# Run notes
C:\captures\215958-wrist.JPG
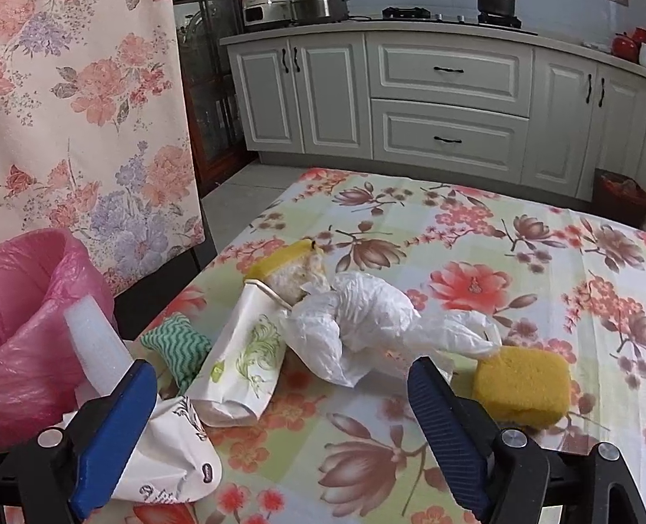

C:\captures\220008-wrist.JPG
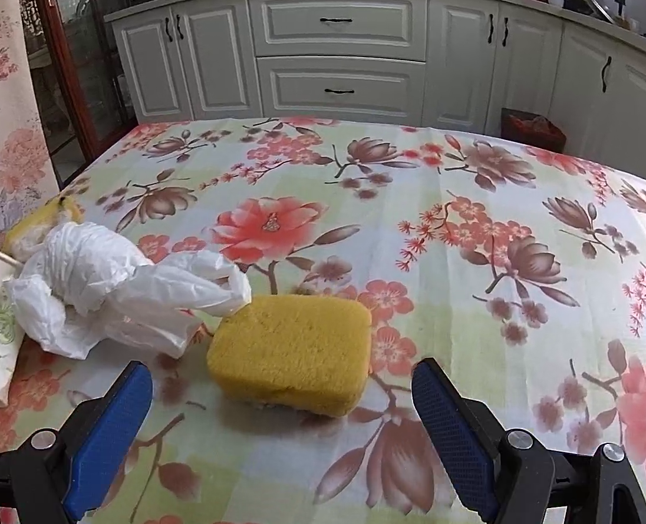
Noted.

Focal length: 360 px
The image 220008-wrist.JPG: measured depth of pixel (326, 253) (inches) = 9.0
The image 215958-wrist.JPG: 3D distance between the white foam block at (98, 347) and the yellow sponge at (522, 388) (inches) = 10.3
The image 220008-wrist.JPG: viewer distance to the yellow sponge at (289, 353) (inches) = 5.7
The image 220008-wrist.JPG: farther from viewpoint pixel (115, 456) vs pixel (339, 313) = pixel (339, 313)
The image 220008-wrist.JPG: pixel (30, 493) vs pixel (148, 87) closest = pixel (30, 493)
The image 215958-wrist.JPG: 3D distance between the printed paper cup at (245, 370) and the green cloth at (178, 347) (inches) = 2.2
